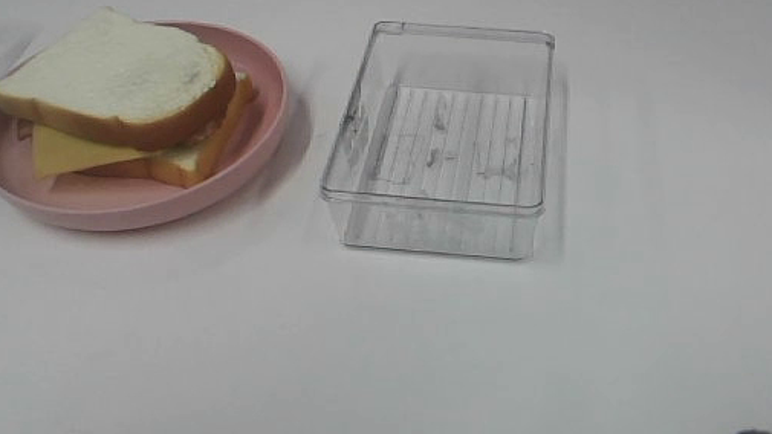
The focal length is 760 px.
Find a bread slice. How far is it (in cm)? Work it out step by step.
Position in the image: (124, 80)
Opposite edges: (35, 55), (224, 110)
Size in pixels = sqrt((224 - 35)^2 + (110 - 55)^2) = 197 px
Physical size ≈ 13.1 cm
Depth = focal length * physical size / size in pixels = 760 * 13.1 / 197 = 50.5 cm
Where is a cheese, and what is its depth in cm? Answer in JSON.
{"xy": [60, 152], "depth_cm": 49.5}
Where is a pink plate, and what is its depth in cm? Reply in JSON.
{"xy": [69, 200], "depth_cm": 50.0}
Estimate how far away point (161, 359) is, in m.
0.427
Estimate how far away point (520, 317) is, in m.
0.452
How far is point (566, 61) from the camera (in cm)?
62.0
